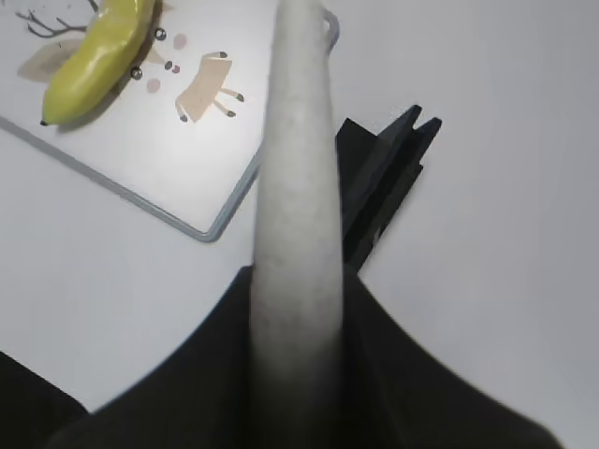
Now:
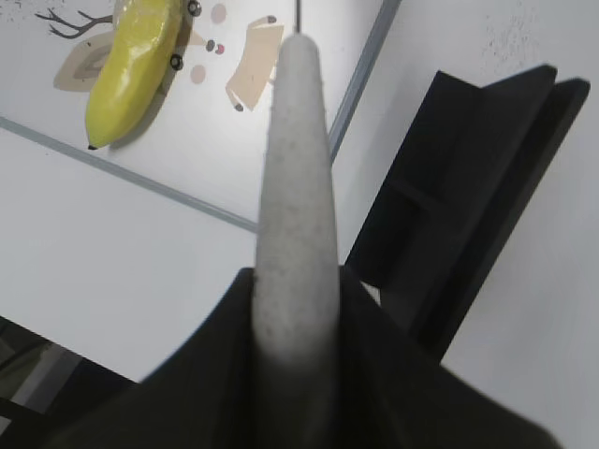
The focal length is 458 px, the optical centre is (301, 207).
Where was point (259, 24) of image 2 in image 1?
[212, 56]
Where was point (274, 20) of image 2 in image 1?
[225, 55]
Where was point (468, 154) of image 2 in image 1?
[361, 173]
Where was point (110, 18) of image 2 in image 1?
[85, 27]
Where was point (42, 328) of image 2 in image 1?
out of view
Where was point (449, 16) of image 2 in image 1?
[358, 79]
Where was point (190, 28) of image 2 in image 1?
[152, 48]
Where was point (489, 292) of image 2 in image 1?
hidden
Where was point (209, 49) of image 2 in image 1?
[166, 67]
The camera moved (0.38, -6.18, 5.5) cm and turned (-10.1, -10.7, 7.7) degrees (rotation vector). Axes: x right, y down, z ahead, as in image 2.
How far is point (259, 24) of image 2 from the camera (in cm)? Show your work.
Match in image 1: (212, 56)
Lens distortion: small
Without the rotation = (212, 56) rotated by (10.1, 10.7, -7.7) degrees = (269, -26)
Disparity in y = -26 − 24 = -50 px
Pixels from centre = -26 − 207 = -233 px
Depth = (focal length × move down − pixels from centre × move ahead) ÷ disparity = (458 × (-6.18) − (-233) × 5.5) ÷ (-50) = (-2830.44 − (-1281.5)) ÷ (-50) = -1548.94 ÷ (-50) = 31.0 cm
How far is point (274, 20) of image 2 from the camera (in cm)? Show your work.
Match in image 1: (225, 55)
Lens distortion: small
Without the rotation = (225, 55) rotated by (10.1, 10.7, -7.7) degrees = (282, -31)
Disparity in y = -31 − 20 = -51 px
Pixels from centre = -31 − 207 = -238 px
Depth = (focal length × move down − pixels from centre × move ahead) ÷ disparity = (458 × (-6.18) − (-238) × 5.5) ÷ (-51) = (-2830.44 − (-1309)) ÷ (-51) = -1521.44 ÷ (-51) = 29.8 cm
